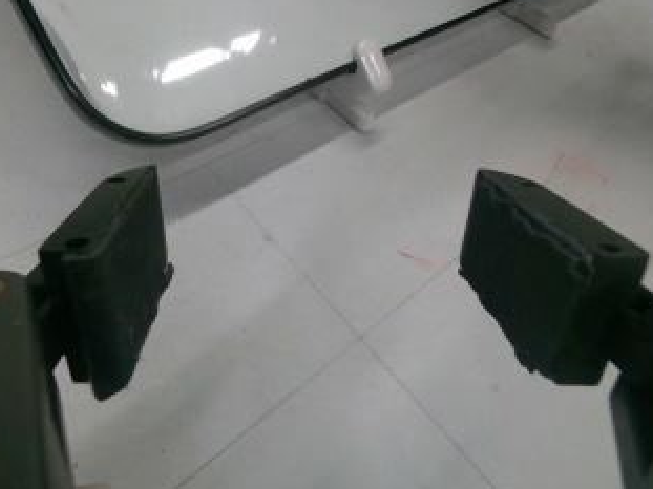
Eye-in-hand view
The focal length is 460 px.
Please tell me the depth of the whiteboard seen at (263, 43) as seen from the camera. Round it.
0.16m.
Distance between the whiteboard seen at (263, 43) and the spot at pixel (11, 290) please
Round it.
0.13m.
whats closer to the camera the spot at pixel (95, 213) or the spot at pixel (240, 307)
The spot at pixel (95, 213).
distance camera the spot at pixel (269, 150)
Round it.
0.20m.
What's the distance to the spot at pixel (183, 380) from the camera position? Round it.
0.13m.
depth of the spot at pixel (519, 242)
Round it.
0.09m.
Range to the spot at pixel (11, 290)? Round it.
0.07m.
